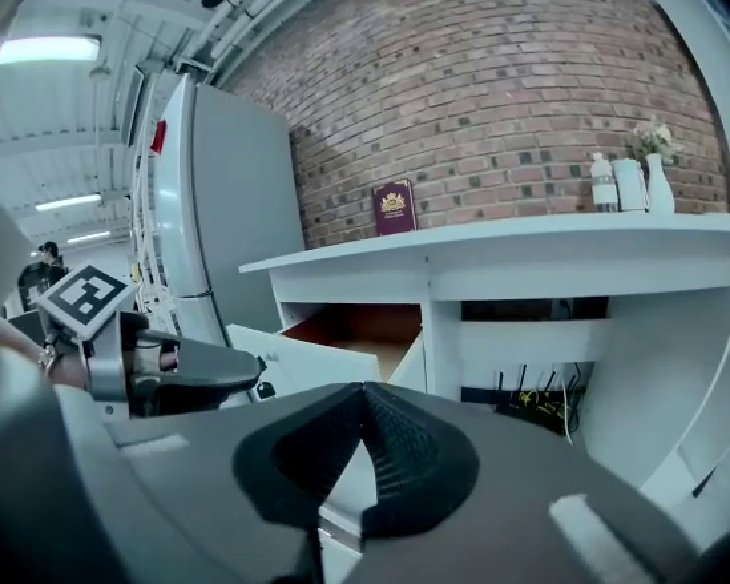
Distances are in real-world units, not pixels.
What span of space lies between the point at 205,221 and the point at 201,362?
2.087 feet

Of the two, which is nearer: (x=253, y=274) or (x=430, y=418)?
(x=430, y=418)

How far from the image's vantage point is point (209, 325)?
554 mm

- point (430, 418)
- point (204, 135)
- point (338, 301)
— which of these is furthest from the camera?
point (204, 135)

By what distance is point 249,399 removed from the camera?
65.1 cm

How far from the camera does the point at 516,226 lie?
0.127 m

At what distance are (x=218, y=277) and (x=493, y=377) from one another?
107.8cm

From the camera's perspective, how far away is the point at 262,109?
66.3cm

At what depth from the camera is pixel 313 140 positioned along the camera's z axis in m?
0.834

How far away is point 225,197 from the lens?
1.923 feet

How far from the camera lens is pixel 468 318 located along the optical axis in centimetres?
73.5

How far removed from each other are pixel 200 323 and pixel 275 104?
1.277m

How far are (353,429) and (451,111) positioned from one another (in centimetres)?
91.2

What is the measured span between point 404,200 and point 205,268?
0.728 meters

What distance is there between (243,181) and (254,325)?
0.559 metres

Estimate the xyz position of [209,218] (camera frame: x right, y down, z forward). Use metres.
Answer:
(-0.518, -0.239, 0.543)

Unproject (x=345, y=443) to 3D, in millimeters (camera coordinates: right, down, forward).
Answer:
(-10, 78, 90)

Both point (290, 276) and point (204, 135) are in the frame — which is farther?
point (204, 135)

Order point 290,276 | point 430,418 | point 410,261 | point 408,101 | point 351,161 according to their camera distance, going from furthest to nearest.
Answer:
point 351,161 → point 408,101 → point 290,276 → point 410,261 → point 430,418

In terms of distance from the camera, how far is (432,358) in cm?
26.5

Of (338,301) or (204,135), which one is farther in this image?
(204,135)

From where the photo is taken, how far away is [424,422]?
0.066 meters

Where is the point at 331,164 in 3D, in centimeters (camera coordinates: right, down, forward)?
(-15.5, -59.5, 82.9)
